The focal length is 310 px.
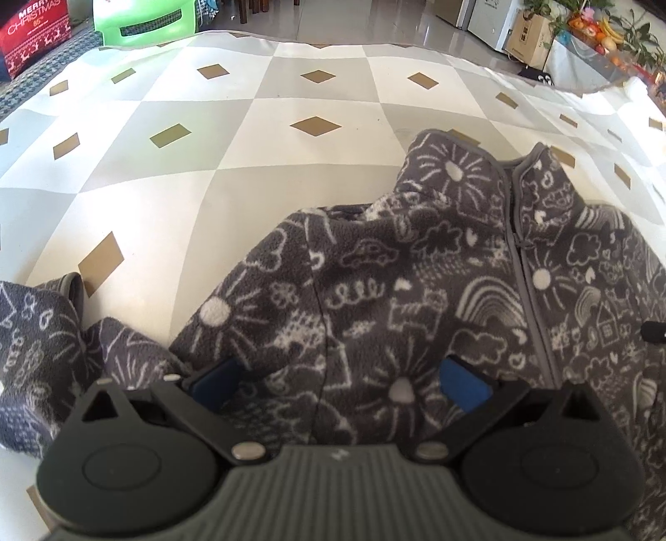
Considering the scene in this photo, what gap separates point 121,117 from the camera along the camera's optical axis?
11.86 inches

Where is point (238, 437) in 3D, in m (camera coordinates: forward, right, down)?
(0.066, -0.024, 0.036)

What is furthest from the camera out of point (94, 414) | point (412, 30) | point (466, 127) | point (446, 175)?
point (412, 30)

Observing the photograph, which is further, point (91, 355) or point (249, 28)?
point (249, 28)

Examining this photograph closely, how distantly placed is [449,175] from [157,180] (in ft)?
0.82

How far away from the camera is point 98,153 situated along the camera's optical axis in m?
0.27

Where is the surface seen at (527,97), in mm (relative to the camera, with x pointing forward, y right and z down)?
(481, 404, -408)

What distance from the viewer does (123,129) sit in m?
0.29

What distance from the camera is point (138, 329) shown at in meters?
0.17

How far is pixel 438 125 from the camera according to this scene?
1.132ft

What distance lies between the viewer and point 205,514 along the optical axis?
40 millimetres

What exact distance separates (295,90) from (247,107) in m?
0.08

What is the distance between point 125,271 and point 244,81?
0.36 meters

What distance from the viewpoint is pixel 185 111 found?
32.3 cm

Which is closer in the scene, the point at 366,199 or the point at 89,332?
the point at 89,332

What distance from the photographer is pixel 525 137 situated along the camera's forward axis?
36.4 cm

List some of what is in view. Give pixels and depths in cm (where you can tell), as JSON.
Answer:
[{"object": "zip", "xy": [522, 258]}, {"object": "grey fleece jacket", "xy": [416, 291]}, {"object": "raised collar", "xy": [458, 166], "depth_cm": 18.9}, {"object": "green plastic chair", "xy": [141, 18]}, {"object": "bench", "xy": [249, 166], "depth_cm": 25.1}]

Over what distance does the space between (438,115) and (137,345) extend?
0.43 m
